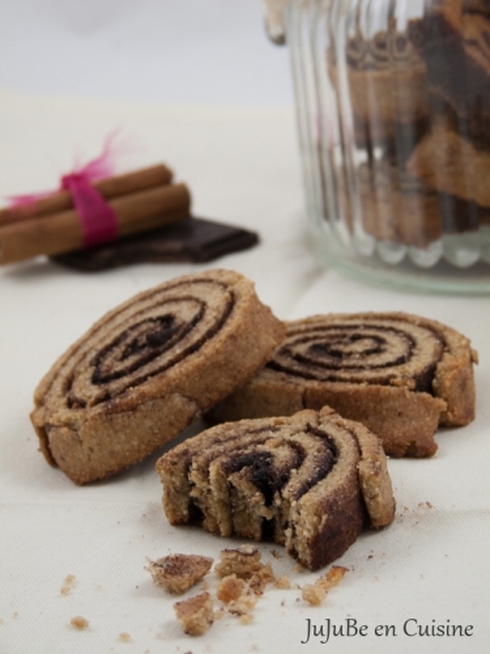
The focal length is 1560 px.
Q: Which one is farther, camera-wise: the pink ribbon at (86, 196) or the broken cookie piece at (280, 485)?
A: The pink ribbon
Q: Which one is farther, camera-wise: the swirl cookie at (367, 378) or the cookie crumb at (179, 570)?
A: The swirl cookie
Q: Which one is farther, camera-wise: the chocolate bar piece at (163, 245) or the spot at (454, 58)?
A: The chocolate bar piece at (163, 245)
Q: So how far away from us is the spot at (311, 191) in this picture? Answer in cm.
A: Approximately 41.7 cm
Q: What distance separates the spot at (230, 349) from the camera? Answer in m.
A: Approximately 0.307 m
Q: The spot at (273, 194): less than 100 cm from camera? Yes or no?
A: Yes
